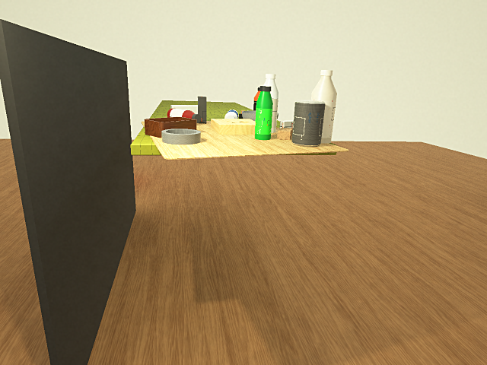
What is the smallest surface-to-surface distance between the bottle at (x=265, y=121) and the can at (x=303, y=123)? Approximately 65 millimeters.
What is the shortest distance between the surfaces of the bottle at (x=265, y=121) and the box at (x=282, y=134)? Approximately 18 millimeters.
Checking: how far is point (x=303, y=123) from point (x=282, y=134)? Approximately 111 millimeters.
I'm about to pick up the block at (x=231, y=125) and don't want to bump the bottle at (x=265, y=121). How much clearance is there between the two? Approximately 49 millimeters.
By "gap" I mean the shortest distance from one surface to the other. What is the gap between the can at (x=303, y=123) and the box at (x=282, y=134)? Approximately 29 millimeters.
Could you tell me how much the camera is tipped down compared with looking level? Approximately 17°.
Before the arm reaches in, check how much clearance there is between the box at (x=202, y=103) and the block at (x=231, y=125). Approximately 87 millimeters.
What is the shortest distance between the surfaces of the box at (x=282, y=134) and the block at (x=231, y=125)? Approximately 51 millimeters.
